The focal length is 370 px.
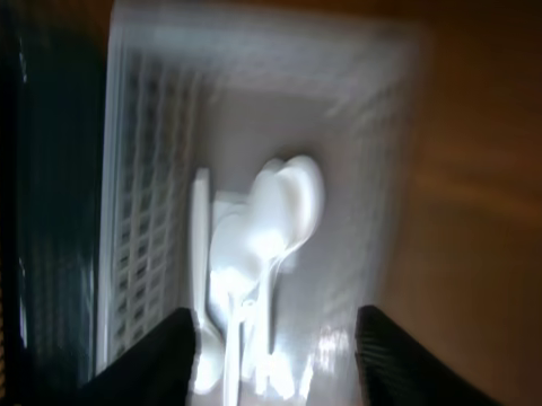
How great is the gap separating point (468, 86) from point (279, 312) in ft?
0.64

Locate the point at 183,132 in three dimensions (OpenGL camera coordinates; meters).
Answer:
(-0.057, 0.046, -0.237)

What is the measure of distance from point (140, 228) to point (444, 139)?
0.19 m

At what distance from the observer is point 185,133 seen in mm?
239

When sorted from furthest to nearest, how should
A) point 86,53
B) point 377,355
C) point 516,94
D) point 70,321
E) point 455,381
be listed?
1. point 70,321
2. point 86,53
3. point 516,94
4. point 377,355
5. point 455,381

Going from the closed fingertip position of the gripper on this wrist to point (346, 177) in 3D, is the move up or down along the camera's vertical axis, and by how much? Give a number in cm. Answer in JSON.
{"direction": "up", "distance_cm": 5.1}

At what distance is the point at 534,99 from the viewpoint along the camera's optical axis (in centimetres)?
21.9

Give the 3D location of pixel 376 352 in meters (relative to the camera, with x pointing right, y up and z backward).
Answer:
(0.026, -0.036, -0.088)

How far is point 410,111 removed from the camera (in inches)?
9.07

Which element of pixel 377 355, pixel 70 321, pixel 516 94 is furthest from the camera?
pixel 70 321

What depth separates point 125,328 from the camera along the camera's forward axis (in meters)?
0.20

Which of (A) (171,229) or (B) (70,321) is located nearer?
(A) (171,229)

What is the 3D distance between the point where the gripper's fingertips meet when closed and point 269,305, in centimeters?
17.1

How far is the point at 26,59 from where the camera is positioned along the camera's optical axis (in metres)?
0.26

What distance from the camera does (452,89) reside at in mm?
225

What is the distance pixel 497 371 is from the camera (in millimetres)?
252

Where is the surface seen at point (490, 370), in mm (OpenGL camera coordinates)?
(153, -117, -252)

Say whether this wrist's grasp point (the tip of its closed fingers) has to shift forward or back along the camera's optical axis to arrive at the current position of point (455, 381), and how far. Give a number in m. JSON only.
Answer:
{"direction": "back", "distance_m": 0.033}

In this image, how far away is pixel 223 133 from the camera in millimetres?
247

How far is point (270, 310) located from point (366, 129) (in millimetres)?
142

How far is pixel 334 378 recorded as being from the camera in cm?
27.0

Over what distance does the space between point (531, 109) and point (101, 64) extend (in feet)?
0.92

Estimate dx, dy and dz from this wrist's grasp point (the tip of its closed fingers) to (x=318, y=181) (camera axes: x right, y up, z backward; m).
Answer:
(0.032, 0.049, -0.147)

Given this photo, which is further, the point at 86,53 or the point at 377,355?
the point at 86,53

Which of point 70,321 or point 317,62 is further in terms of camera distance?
point 70,321

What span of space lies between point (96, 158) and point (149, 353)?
224mm

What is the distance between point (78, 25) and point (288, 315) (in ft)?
0.82
